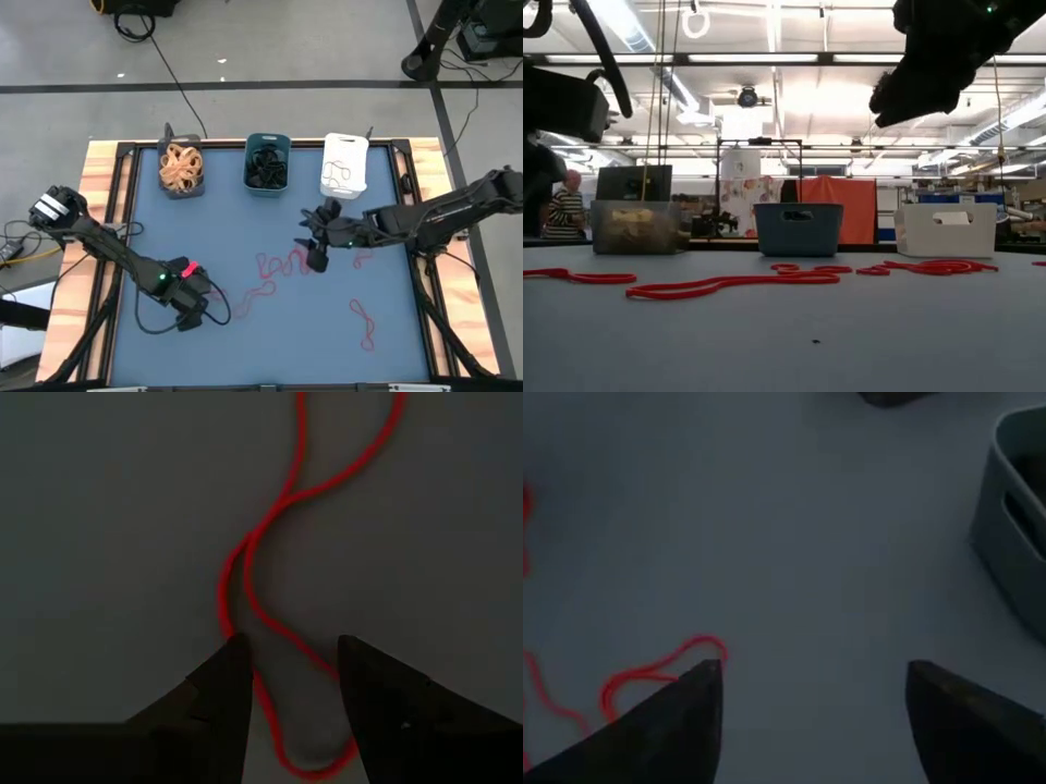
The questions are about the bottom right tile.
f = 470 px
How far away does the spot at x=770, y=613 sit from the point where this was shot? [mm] 299 millimeters.
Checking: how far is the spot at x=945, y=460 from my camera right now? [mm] 382 millimeters.
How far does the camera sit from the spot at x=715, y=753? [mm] 95 millimeters.
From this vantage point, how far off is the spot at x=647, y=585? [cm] 31.0 centimeters.
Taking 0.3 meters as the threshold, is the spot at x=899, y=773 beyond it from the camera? No.
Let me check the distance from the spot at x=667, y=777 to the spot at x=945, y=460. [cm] 37.0 centimeters.
